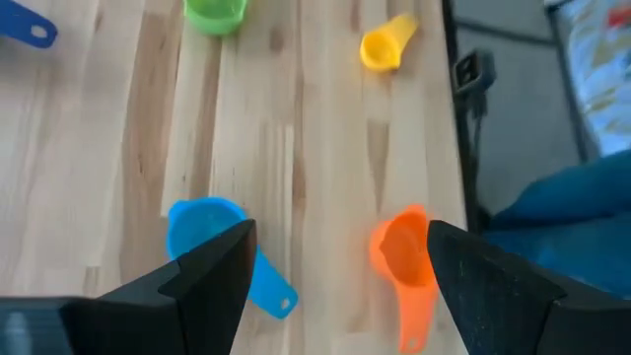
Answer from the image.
**Question:** how far in front of the tool tip is the dark blue measuring cup at (28, 28), along the approach
A: 21.1 cm
B: 32.6 cm
**Answer:** A

**Question:** The orange measuring cup at (404, 265) closer than 56 cm to the fingertips?
A: No
B: Yes
**Answer:** B

**Question:** I need to line up with the dark blue measuring cup at (28, 28). How far sideways?
A: 26.7 cm to the left
B: 26.7 cm to the right
**Answer:** A

**Question:** Tell me the up/down offset of the dark blue measuring cup at (28, 28) relative to the end effector's line of sight in the wrist image.
A: 8.6 cm up
B: 8.6 cm down
**Answer:** A

